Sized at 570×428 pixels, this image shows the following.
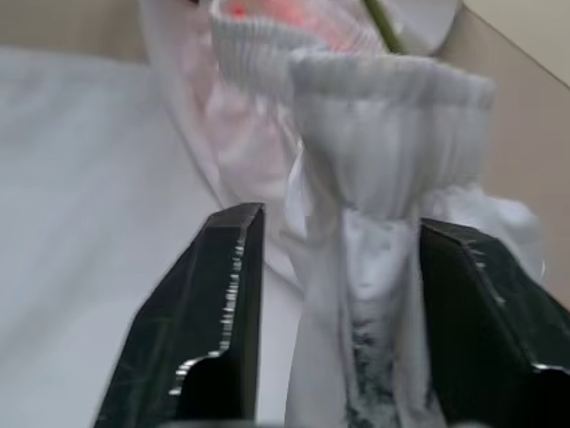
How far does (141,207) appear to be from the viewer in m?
0.24

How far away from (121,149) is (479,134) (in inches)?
7.55

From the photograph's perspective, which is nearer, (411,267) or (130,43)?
(411,267)

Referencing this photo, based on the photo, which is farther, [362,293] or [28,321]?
[28,321]

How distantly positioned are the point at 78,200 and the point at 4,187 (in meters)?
0.03

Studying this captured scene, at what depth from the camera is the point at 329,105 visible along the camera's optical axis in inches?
3.48

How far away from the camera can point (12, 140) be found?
253mm

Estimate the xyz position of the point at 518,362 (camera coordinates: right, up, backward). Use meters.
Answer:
(0.027, -0.017, -0.061)

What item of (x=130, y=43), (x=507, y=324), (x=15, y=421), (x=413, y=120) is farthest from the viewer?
(x=130, y=43)

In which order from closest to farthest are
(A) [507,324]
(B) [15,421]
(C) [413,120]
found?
(A) [507,324]
(C) [413,120]
(B) [15,421]

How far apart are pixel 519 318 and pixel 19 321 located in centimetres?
19.1

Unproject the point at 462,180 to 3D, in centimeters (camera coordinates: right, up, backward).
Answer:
(3.4, 0.7, -10.2)

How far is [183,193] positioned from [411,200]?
165 mm

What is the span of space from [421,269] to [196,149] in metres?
0.18

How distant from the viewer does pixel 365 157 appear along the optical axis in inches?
3.47

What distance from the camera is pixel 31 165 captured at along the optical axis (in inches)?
9.69

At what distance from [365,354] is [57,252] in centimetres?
17.2

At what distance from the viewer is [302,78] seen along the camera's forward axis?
0.291 ft

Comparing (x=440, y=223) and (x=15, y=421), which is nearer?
(x=440, y=223)

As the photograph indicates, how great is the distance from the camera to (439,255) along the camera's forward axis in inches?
3.09

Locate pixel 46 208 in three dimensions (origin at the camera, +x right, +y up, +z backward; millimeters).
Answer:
(-103, 3, -234)

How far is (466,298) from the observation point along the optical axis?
0.235 ft

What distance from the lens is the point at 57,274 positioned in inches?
8.47
